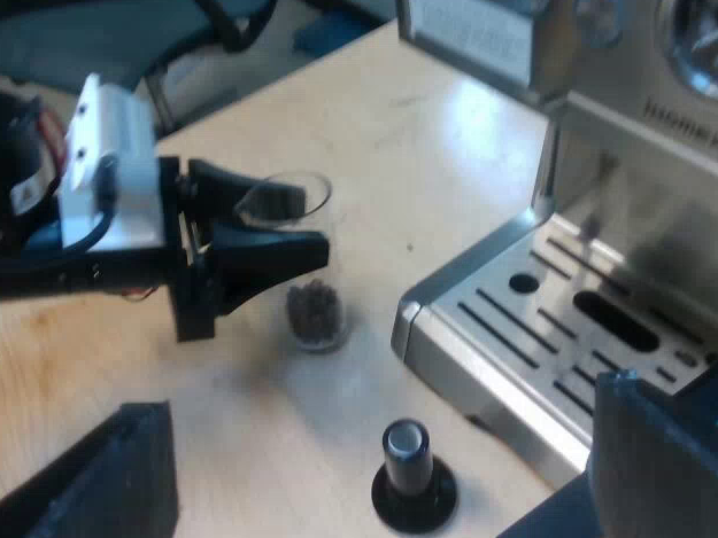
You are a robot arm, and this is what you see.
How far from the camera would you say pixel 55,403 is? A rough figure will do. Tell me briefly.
Around 50 cm.
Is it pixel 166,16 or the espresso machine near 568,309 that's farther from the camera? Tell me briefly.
The more distant is pixel 166,16.
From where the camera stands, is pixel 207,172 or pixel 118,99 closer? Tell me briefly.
That's pixel 118,99.
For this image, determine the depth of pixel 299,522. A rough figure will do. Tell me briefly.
41 cm from the camera.
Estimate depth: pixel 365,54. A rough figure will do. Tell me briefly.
I'd estimate 75 cm.
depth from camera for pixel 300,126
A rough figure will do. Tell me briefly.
I'd estimate 68 cm.
